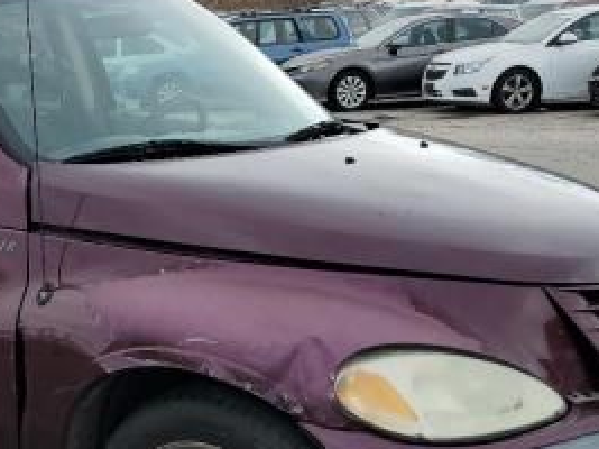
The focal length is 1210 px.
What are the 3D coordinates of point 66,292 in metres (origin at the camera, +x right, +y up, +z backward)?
(-0.59, -0.17, -3.01)

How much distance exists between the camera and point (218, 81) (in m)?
3.92

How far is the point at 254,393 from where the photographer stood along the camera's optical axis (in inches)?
106

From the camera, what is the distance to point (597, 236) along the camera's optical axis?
300 centimetres

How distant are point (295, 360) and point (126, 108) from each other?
1216mm

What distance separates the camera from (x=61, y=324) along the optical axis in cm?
299

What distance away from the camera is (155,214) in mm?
2956

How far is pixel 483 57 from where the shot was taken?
18.7 metres

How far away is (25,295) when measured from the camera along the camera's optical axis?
3083 mm

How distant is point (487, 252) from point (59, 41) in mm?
1572

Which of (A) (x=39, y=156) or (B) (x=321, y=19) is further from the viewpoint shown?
(B) (x=321, y=19)

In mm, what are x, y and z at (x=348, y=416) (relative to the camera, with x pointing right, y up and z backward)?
(107, -415, -2632)

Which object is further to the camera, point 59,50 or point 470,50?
point 470,50

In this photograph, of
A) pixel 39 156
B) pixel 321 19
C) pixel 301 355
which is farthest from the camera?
pixel 321 19

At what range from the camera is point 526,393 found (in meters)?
2.70

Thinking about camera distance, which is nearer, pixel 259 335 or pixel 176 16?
pixel 259 335

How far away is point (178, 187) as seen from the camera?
3.00m

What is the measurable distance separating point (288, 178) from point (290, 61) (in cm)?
1800

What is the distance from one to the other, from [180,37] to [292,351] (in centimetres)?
169

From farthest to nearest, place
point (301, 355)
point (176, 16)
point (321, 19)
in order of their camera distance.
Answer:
point (321, 19) → point (176, 16) → point (301, 355)

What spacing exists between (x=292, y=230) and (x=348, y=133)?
44.2 inches

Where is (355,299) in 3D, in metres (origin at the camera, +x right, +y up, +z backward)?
(0.12, -0.17, -2.73)

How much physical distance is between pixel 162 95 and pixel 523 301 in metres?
1.42
